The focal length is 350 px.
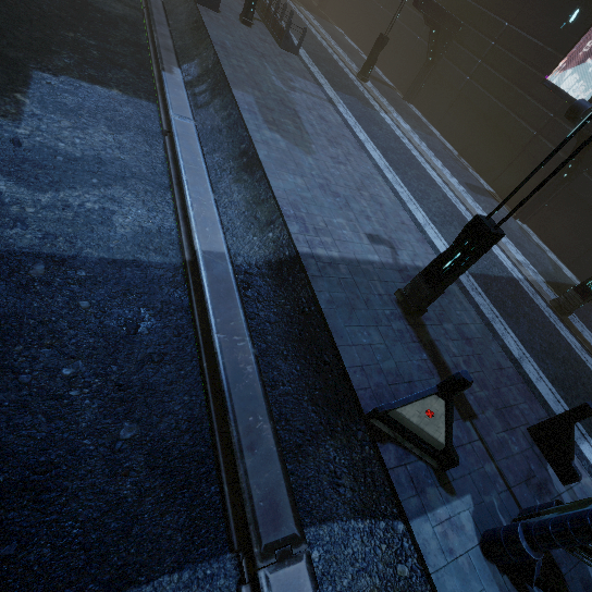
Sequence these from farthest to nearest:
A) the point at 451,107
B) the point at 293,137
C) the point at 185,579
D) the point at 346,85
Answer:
the point at 451,107 → the point at 346,85 → the point at 293,137 → the point at 185,579

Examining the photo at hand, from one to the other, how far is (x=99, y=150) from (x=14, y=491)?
23.8 ft

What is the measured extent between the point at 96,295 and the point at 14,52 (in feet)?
27.0

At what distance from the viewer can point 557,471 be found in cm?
644

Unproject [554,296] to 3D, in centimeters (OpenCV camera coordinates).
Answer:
(953, 2, 1241)

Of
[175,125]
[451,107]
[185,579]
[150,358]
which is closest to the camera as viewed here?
[185,579]

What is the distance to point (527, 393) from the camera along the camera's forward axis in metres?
7.76

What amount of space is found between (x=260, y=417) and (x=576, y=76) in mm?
20380

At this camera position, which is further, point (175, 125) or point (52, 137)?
point (175, 125)

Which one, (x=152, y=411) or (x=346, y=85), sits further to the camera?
(x=346, y=85)

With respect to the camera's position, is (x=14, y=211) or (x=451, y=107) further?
(x=451, y=107)

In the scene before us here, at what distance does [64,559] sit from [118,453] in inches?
45.5

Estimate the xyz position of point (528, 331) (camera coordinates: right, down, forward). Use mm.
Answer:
(6701, 1016, 9736)

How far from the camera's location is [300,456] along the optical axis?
18.2 ft

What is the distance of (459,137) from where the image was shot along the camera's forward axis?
20.5 meters

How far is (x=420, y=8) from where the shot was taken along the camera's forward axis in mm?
18983

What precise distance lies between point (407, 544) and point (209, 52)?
52.7ft

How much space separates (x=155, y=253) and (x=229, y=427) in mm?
4034

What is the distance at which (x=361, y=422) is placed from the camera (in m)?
5.50

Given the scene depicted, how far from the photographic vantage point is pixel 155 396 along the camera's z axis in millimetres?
5406

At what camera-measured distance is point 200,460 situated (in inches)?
201

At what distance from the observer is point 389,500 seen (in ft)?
16.1

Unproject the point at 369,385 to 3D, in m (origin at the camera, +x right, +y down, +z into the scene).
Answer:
(1.27, 1.53, 5.89)
